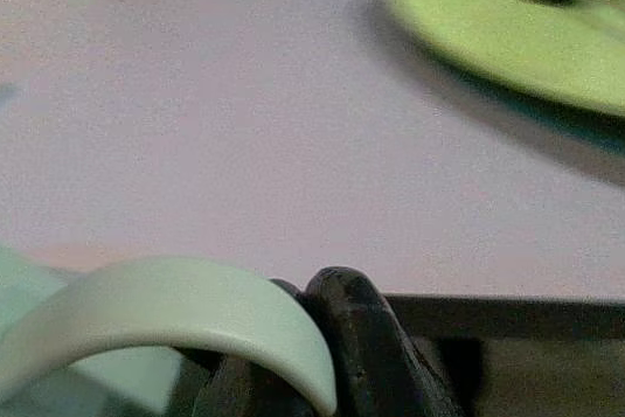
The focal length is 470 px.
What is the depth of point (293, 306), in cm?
6.8
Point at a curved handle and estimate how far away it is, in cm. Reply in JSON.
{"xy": [157, 314], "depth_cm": 5.9}
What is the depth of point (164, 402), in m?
0.088
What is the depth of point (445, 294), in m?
0.105
